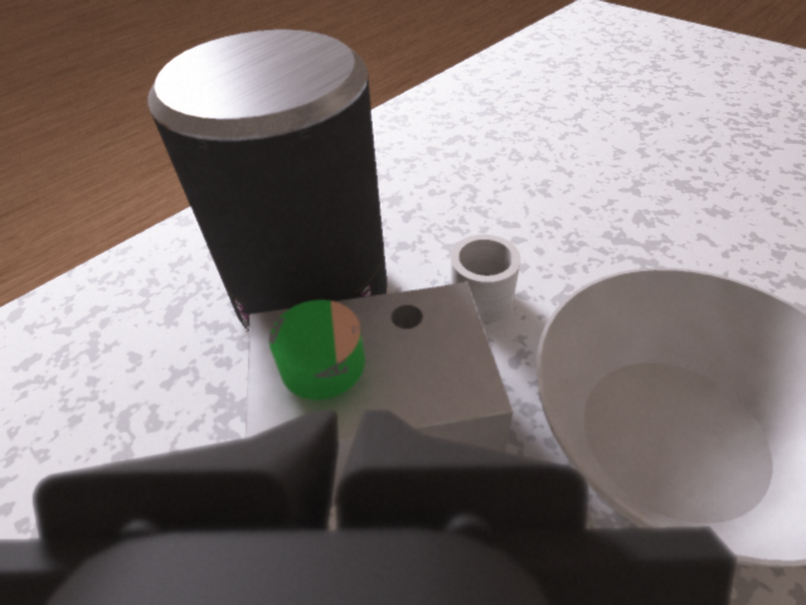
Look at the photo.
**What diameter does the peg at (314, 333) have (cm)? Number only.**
2.8

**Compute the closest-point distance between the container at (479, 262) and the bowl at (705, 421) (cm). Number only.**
2.9

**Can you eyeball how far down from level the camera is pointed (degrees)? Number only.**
48

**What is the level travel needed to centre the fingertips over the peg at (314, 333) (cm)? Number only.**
5.1

